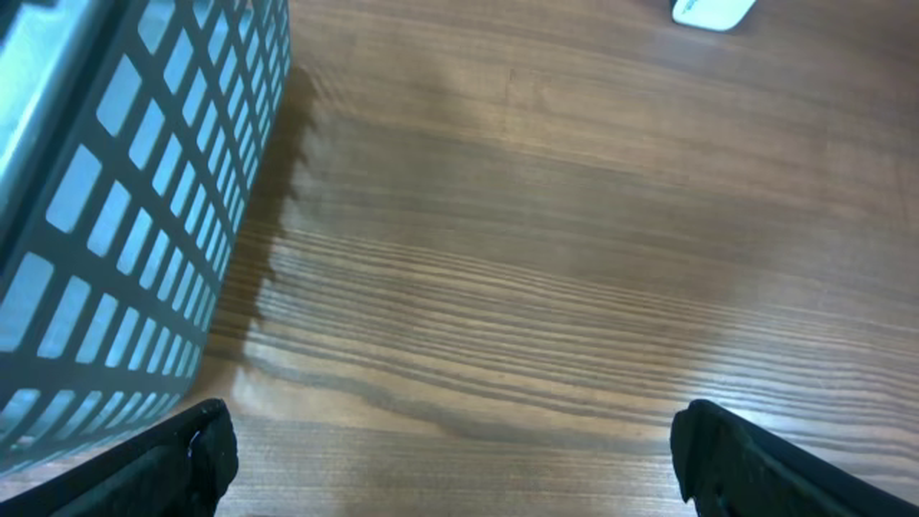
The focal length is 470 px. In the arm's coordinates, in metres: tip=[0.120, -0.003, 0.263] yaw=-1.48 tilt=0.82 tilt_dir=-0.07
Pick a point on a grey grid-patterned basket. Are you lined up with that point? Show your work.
Grey grid-patterned basket: pixel (132, 178)
Going straight down, the gripper lands at: (396, 429)
Error right in the picture: about -0.119 m
Error up in the picture: about 0.091 m
Picture right, in the arm's axes = (cos(yaw), sin(yaw)) = (cos(-1.48), sin(-1.48)) = (0.091, -0.996)
Picture up, in the arm's axes = (-sin(yaw), cos(yaw)) = (0.996, 0.091)
Move = error right * picture right + error up * picture up = -0.119 * (0.091, -0.996) + 0.091 * (0.996, 0.091) = (0.080, 0.127) m
Goal = tip + move = (0.120, -0.003) + (0.080, 0.127) = (0.200, 0.124) m
Length of the move = sqrt(0.080^2 + 0.127^2) = 0.150 m
Lined up (within 0.02 m)? 0.150 >= 0.02, so no
